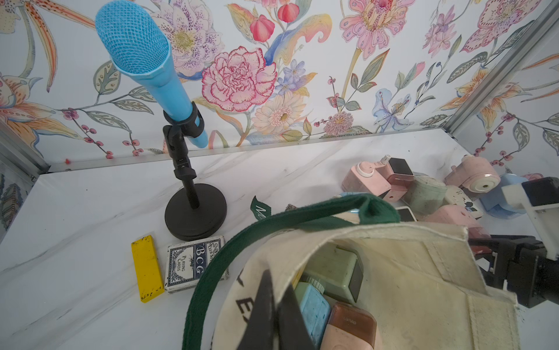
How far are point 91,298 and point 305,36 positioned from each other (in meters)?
0.54

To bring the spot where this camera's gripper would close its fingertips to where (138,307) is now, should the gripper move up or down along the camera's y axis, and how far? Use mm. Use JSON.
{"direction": "down", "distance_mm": 134}

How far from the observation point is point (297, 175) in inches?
18.34

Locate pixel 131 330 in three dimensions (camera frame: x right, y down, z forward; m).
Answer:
(-0.198, 0.204, 0.266)

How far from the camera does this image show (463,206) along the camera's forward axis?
40.6cm

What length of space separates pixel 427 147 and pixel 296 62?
0.48 m

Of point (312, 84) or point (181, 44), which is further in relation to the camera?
point (312, 84)

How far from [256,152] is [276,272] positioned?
1.388 ft

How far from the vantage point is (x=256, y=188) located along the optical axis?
0.43 metres

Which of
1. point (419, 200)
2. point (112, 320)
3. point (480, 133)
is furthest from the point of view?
point (480, 133)

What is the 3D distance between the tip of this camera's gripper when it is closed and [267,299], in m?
0.02

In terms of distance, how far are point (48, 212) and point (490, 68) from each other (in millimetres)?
1107

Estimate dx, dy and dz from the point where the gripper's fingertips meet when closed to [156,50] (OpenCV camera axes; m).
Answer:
(-0.100, -0.144, 0.067)

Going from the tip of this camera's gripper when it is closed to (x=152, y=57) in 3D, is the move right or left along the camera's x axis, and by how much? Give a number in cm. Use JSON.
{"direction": "left", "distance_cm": 10.4}

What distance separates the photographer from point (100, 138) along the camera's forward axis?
1.373 feet

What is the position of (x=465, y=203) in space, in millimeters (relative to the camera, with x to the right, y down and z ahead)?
(395, 65, 410)

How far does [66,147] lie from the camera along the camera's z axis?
0.41 m

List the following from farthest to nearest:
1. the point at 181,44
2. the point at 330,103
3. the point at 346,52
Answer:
the point at 330,103 → the point at 346,52 → the point at 181,44

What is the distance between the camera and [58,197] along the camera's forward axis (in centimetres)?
36.8

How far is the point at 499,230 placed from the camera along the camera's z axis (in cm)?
43.4

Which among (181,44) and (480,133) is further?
(480,133)

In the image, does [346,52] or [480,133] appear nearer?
[346,52]

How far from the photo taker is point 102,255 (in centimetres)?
31.8

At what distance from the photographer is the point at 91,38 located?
30.3 cm

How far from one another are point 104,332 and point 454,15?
32.43 inches

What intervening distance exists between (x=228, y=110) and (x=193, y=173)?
0.713 ft

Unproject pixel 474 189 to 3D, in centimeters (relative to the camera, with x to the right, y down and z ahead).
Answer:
(44.6, 4.1, 44.1)
